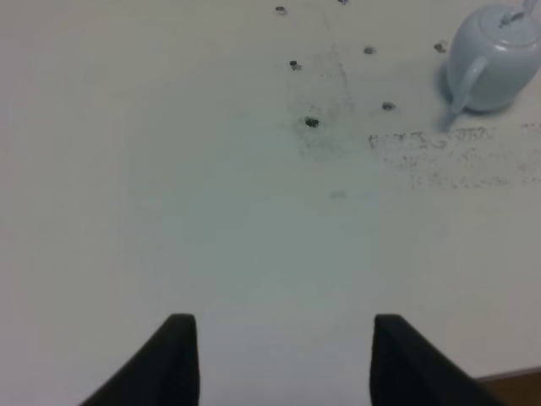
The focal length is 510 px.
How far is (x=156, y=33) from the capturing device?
489 millimetres

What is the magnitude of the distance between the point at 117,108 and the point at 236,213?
146 mm

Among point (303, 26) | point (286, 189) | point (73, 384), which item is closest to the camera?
point (73, 384)

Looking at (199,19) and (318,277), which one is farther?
(199,19)

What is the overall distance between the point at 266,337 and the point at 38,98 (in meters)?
0.29

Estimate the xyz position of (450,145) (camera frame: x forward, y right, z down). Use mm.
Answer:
(425, 144, -51)

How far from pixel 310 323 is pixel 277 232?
0.07 m

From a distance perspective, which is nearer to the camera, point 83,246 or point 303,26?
point 83,246

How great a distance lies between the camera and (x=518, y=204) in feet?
1.30

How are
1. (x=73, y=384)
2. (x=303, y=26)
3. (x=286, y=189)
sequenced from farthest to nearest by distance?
(x=303, y=26) > (x=286, y=189) > (x=73, y=384)

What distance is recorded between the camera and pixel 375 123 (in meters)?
0.44

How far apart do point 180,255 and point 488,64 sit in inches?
10.55

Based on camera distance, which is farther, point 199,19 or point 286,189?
point 199,19

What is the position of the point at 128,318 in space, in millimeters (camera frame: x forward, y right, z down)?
(344, -98, 75)

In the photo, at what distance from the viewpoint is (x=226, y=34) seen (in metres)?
0.49

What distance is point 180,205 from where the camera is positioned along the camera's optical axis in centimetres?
39.0

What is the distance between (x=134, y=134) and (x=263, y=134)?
106 mm

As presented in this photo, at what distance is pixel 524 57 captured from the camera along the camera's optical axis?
384mm

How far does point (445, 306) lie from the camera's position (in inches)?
13.88

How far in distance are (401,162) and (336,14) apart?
0.604 ft

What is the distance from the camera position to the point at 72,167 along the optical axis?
407 mm

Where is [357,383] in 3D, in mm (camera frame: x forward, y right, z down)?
(325, 52, 111)

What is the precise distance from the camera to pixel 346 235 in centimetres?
38.0
